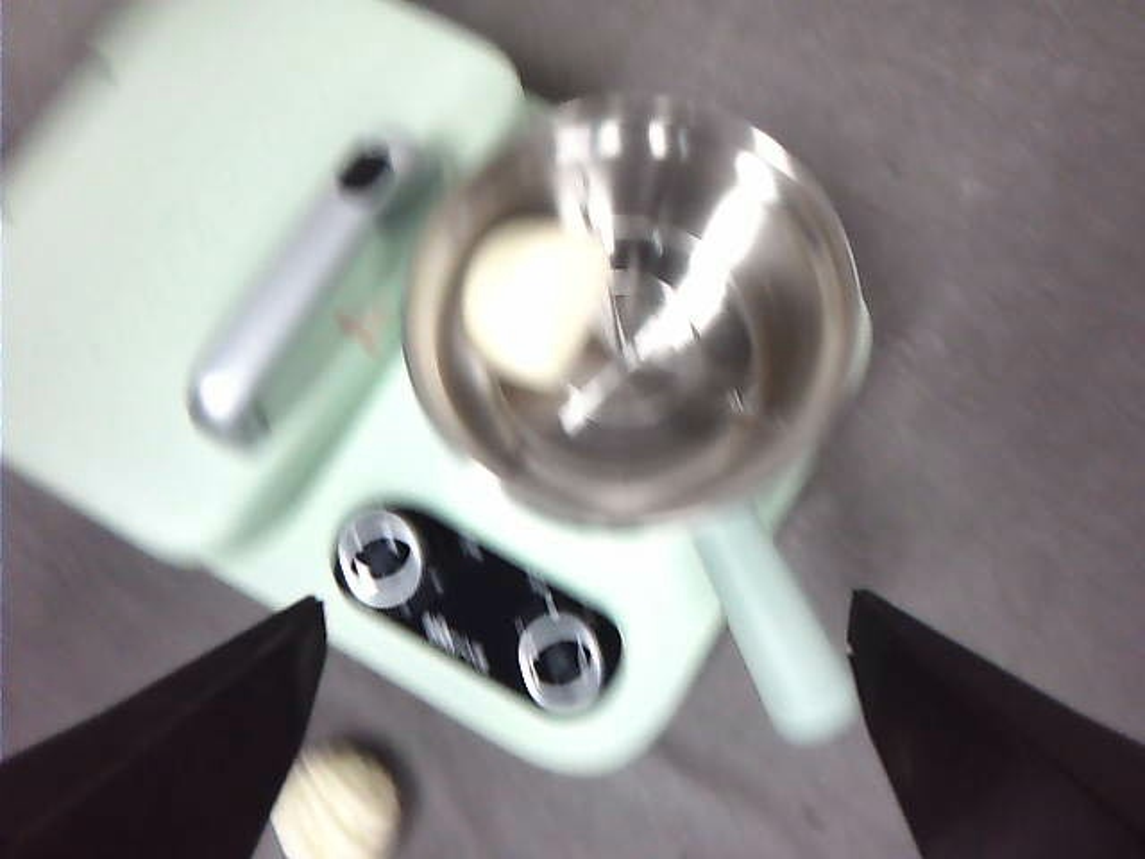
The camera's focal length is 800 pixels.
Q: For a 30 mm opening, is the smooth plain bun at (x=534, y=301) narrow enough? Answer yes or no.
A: no
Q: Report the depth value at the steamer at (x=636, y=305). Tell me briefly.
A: The steamer at (x=636, y=305) sits 312 mm from the camera.
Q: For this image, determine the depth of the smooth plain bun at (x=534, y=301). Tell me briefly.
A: The smooth plain bun at (x=534, y=301) has a depth from the camera of 292 mm.
